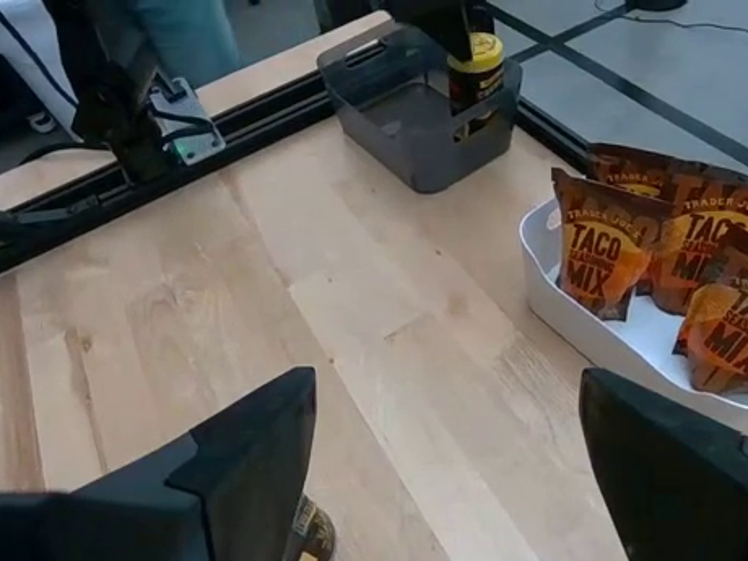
(1) Can you see if the packets at [602, 252] is left of the fingertips?
[A] No
[B] Yes
Solution: A
(2) if the hand moves 0.2 meters straight ahead, does it still fall short of the packets at [602, 252]
[A] Yes
[B] No
Solution: A
